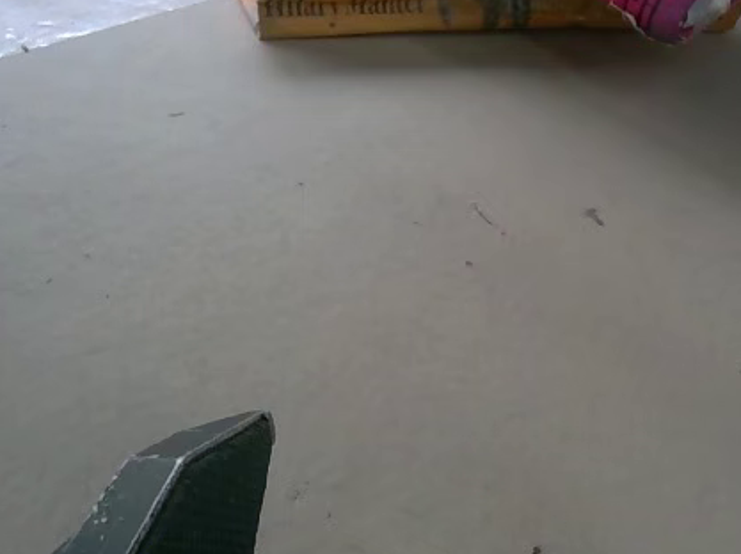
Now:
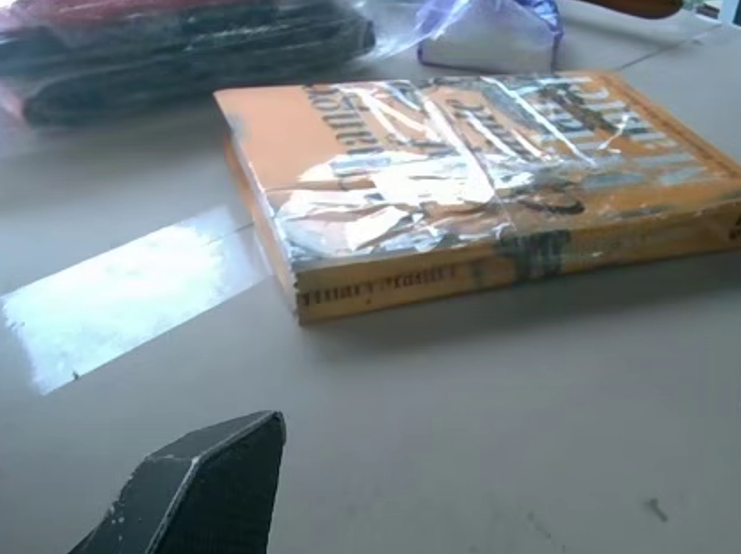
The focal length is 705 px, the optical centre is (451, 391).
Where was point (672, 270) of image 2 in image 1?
[640, 48]
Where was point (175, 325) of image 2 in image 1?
[131, 27]
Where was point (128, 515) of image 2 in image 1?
on the gripper
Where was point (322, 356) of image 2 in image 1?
[282, 72]
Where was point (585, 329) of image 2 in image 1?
[547, 84]
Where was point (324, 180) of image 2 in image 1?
out of view
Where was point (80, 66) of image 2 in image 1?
out of view
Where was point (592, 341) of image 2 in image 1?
[553, 95]
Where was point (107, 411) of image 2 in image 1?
[59, 91]
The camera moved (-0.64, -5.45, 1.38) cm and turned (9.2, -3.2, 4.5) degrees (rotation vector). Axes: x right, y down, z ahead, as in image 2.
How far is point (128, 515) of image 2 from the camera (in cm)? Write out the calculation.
Match in image 1: it moves with the camera, so can't triangulate
Estimated depth ≈ 6.8 cm
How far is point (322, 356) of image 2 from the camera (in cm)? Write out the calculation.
Match in image 1: (282, 72)
Lens distortion: small
Corrected for the turn = (282, 72) rotated by (-9.2, 3.2, -4.5) degrees = (313, 214)
Parallax in y = 214 − 356 = -142 px
Pixels from centre = 214 − 391 = -177 px
Depth = (focal length × move down − pixels from centre × move ahead) / parallax = (705 × (-5.45) − (-177) × 1.38) / (-142) = (-3842.25 − (-244.26)) / (-142) = -3597.99 / (-142) = 25.3 cm
